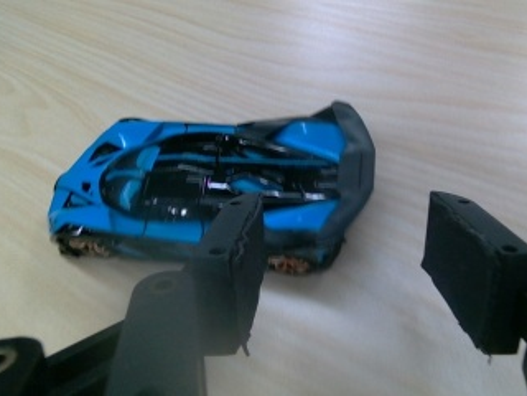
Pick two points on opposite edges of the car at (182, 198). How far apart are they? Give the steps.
Actual size ≈ 14.3 cm
Edge pixels: (49, 210), (372, 182)
Apparent size = √((372 - 49)² + (210 - 182)²) = 324 px
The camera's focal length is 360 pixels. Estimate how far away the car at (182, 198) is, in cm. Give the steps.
Distance from the camera = focal length × actual size / apparent size = 360 × 14.3 / 324 = 15.9 cm
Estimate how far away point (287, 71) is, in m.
0.219
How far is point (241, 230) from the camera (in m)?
0.081
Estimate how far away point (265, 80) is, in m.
0.217
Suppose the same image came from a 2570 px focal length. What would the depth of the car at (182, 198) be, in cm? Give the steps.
Distance from the camera = focal length × actual size / apparent size = 2570 × 14.3 / 324 = 113.4 cm
